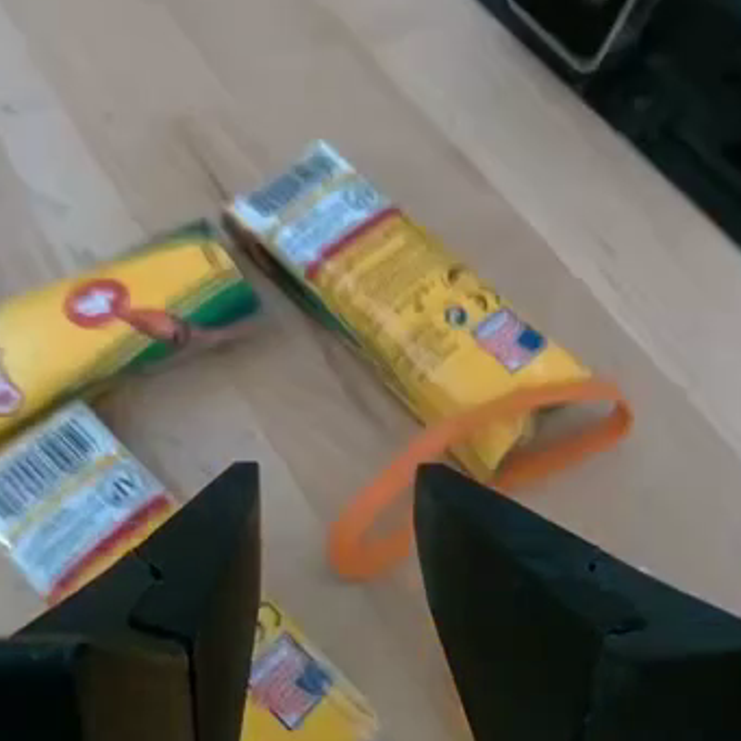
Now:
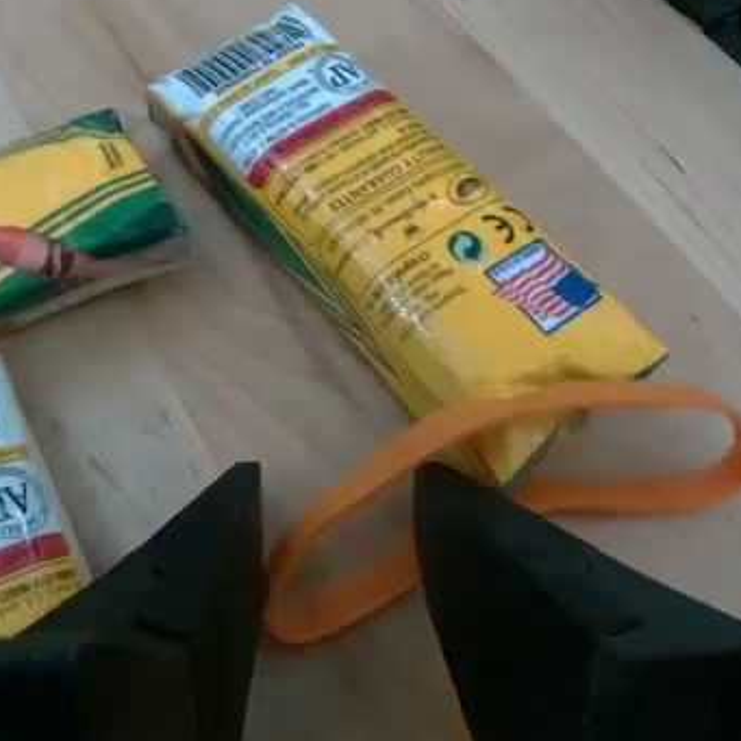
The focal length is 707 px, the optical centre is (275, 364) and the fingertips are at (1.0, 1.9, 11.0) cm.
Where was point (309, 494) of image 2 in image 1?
[353, 485]
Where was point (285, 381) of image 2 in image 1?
[333, 408]
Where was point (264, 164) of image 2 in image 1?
[315, 265]
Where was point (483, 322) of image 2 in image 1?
[471, 367]
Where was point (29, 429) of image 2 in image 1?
[157, 444]
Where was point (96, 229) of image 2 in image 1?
[207, 310]
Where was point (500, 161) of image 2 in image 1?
[483, 244]
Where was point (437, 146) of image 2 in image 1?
[433, 247]
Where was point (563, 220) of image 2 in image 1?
[524, 289]
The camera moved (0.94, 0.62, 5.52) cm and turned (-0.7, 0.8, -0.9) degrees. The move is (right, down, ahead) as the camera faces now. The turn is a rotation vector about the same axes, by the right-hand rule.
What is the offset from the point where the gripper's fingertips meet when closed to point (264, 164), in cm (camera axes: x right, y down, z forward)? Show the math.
Same point in image 1: (315, 265)
Lens distortion: small
Without the rotation = (315, 265) rotated by (0.7, -0.8, 0.9) degrees = (307, 257)
Parallax in y = 257 - 164 = 93 px
Pixels from centre = 257 - 364 = -107 px
Depth = (focal length * move down - pixels from centre * move ahead) / parallax = (707 * 0.62 - (-107) * 5.52) / 93 = (438.34 - (-590.64)) / 93 = 1028.98 / 93 = 11.1 cm
Right of the camera = (x - centre x) * depth / focal length = (264 - 275) * 11.1 / 707 = -0.2 cm
Down from the camera = (y - centre y) * depth / focal length = (164 - 364) * 11.1 / 707 = -3.1 cm
Offset = (right, down, depth) - fingertips = (-0.2, -3.1, 11.1) - (1.0, 1.9, 11.0) = (-1.2, -5.0, 0.1) cm
Between the fingers? no
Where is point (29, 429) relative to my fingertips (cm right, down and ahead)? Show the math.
Same point in image 1: (157, 444)
Lens distortion: small
Without the rotation = (157, 444) rotated by (0.7, -0.8, 0.9) degrees = (146, 434)
Parallax in x = 146 - 29 = 117 px
Pixels from centre = 146 - 275 = -129 px
Depth = (focal length * move right - pixels from centre * move ahead) / parallax = (707 * 0.94 - (-129) * 5.52) / 117 = (664.58 - (-712.08)) / 117 = 1376.66 / 117 = 11.8 cm
Right of the camera = (x - centre x) * depth / focal length = (29 - 275) * 11.8 / 707 = -4.1 cm
Down from the camera = (y - centre y) * depth / focal length = (429 - 364) * 11.8 / 707 = 1.1 cm
Offset = (right, down, depth) - fingertips = (-4.1, 1.1, 11.8) - (1.0, 1.9, 11.0) = (-5.1, -0.8, 0.8) cm
Between the fingers? no
